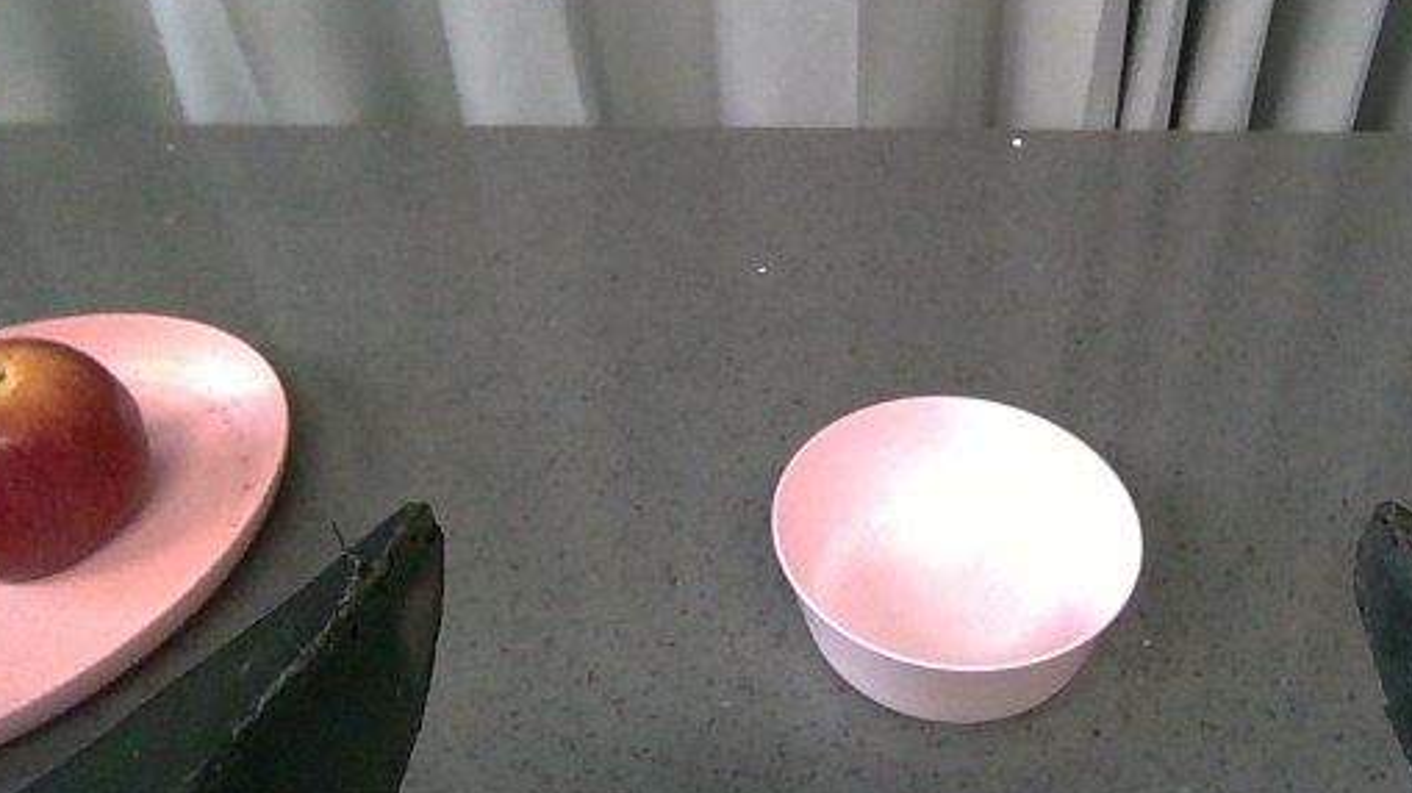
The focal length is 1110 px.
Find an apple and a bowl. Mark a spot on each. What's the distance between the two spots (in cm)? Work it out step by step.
Apple: pixel (34, 442), depth ≈ 37.4 cm
Bowl: pixel (958, 539), depth ≈ 41.4 cm
Gap in the image plane ≈ 32.3 cm
Depth gap = 41.4 − 37.4 = 4.0 cm
Total distance = √(gap in the image plane² + depth gap²) = √(32.3² + 4.0²) = 32.5 cm
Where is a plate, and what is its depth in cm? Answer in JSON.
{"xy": [15, 655], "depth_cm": 36.2}
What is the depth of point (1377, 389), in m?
0.494
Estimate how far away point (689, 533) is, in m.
0.418
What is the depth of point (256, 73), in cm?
70.2
